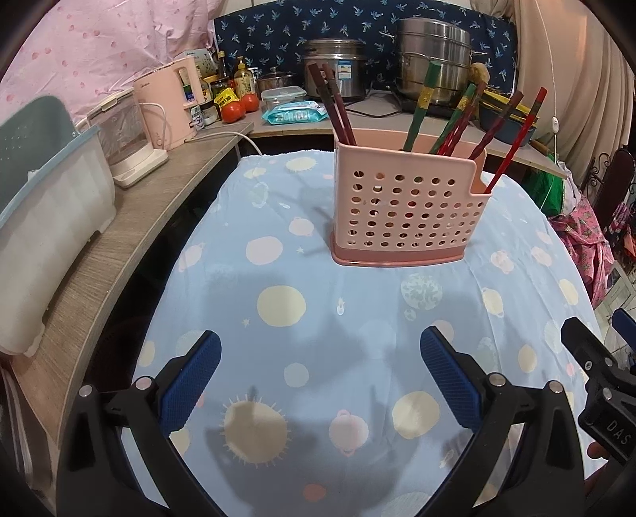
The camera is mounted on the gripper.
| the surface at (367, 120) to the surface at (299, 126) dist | 19.7 cm |
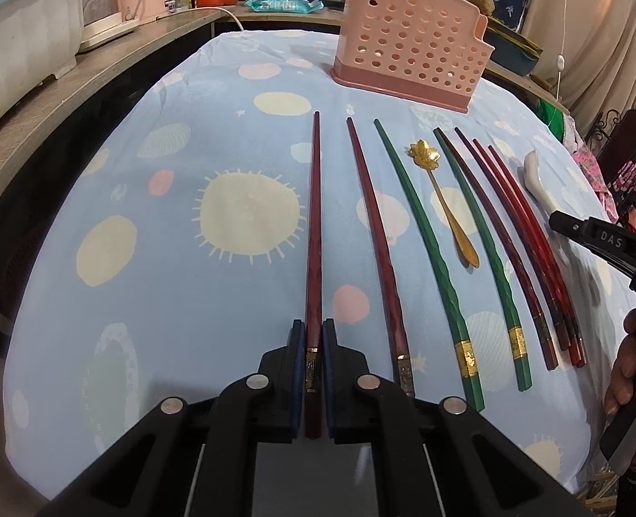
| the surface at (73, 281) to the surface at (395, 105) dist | 32.4 cm |
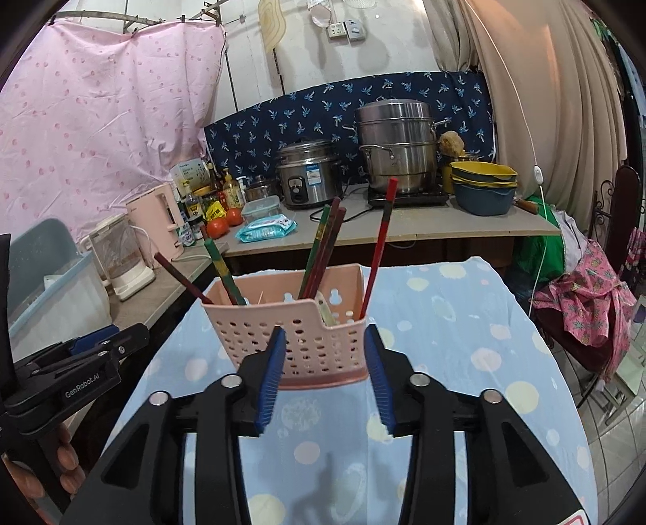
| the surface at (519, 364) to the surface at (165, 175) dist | 137.1 cm |
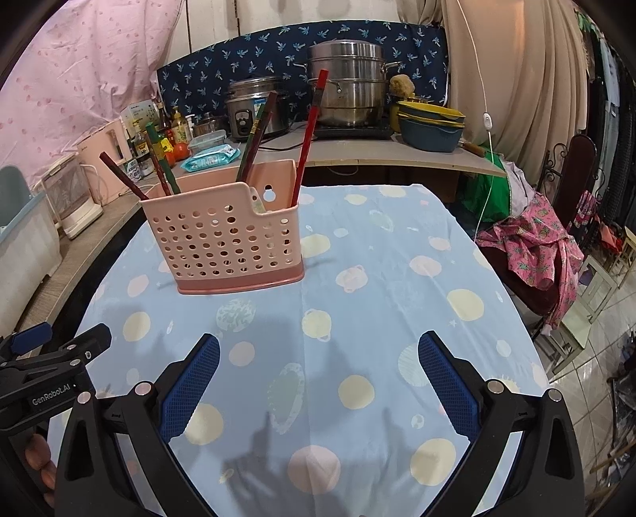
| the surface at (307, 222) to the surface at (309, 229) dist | 2.0 cm |
